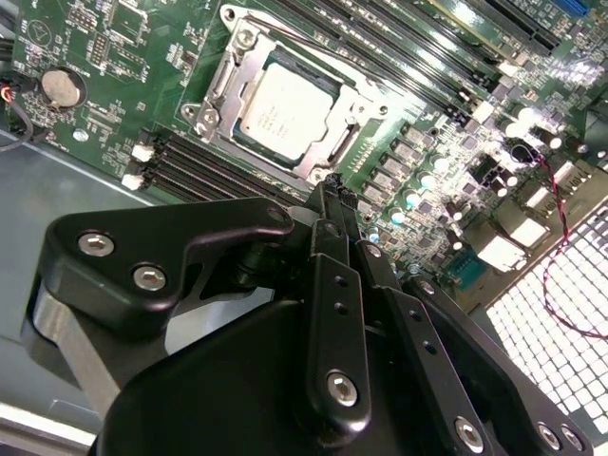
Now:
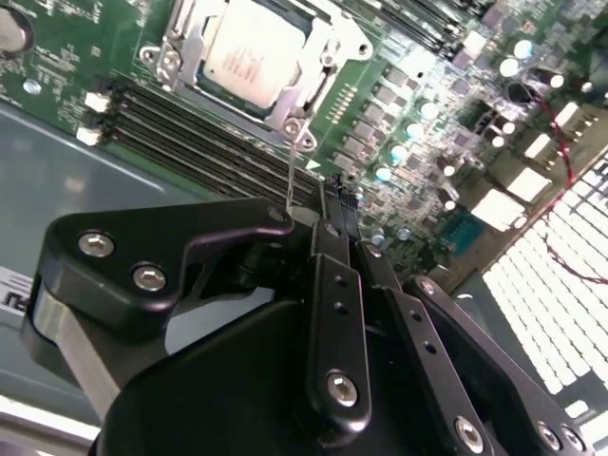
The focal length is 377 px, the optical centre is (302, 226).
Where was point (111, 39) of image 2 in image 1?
[156, 96]
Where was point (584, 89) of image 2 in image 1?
[580, 150]
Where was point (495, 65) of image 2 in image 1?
[501, 126]
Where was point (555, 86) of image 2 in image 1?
[554, 148]
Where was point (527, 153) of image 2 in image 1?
[528, 203]
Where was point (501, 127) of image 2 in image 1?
[505, 180]
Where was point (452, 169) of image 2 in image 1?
[460, 214]
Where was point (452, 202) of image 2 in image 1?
[459, 243]
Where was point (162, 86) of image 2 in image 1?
[201, 138]
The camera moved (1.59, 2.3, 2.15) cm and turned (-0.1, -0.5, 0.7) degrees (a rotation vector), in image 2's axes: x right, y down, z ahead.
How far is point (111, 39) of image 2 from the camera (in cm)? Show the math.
Match in image 1: (156, 96)
Lens distortion: small
Corrected for the turn = (156, 96) rotated by (0.1, 0.5, -0.7) degrees = (158, 97)
Disparity in y = 97 − 39 = 58 px
Pixels from centre = 97 − 226 = -129 px
Depth = (focal length × move down − pixels from centre × move ahead) / disparity = (377 × 2.3 − (-129) × 2.15) / 58 = (867.1 − (-277.35)) / 58 = 1144.45 / 58 = 19.7 cm
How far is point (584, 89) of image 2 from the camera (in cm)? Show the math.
Match in image 1: (580, 150)
Lens distortion: small
Corrected for the turn = (580, 150) rotated by (0.1, 0.5, -0.7) degrees = (584, 145)
Disparity in y = 145 − 89 = 56 px
Pixels from centre = 145 − 226 = -81 px
Depth = (focal length × move down − pixels from centre × move ahead) / disparity = (377 × 2.3 − (-81) × 2.15) / 56 = (867.1 − (-174.15)) / 56 = 1041.25 / 56 = 18.6 cm
